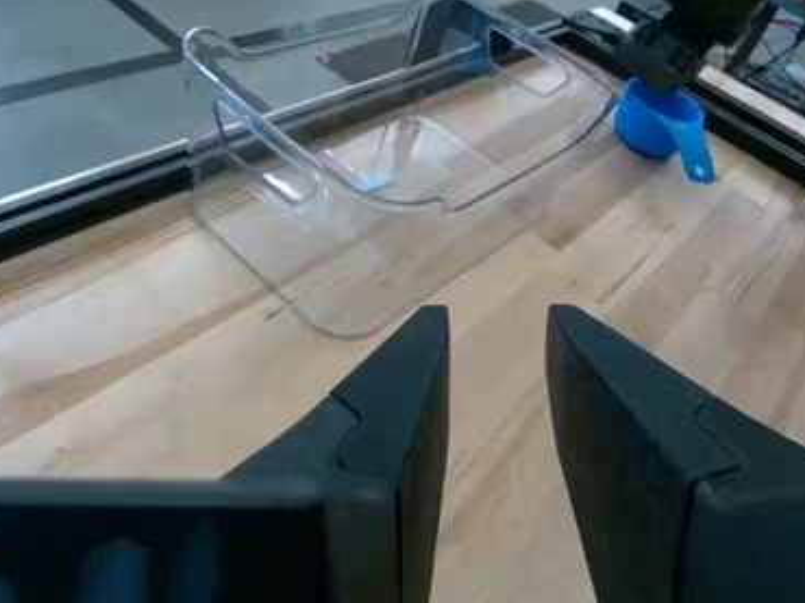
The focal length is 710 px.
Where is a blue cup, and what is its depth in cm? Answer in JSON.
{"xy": [658, 116], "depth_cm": 62.5}
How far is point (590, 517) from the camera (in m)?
0.085
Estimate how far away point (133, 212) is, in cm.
40.8
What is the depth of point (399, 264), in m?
0.444
